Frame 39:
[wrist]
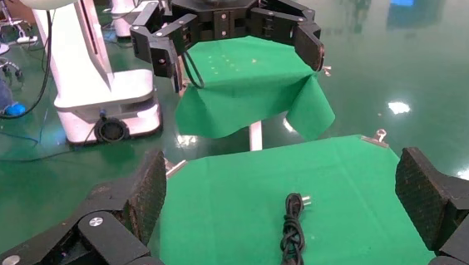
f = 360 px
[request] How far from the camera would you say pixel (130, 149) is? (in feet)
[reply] Roughly 7.4 ft.
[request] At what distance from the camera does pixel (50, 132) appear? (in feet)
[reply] Roughly 8.1 ft.
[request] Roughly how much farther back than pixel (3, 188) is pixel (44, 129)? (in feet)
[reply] Roughly 1.7 ft.
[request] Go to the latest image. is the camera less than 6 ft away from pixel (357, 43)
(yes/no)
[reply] No.
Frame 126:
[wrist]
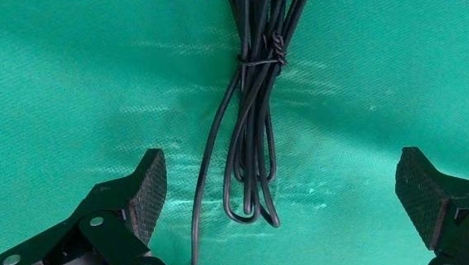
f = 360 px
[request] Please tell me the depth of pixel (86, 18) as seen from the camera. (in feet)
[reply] Roughly 0.5 ft.
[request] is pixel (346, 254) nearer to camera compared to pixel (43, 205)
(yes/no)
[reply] No.
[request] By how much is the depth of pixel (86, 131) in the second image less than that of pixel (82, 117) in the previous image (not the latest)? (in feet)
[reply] 6.9 ft.
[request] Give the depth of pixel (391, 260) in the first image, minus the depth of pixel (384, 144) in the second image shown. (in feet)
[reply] 1.5 ft.
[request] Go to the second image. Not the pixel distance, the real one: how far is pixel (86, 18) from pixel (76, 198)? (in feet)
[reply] Roughly 0.3 ft.
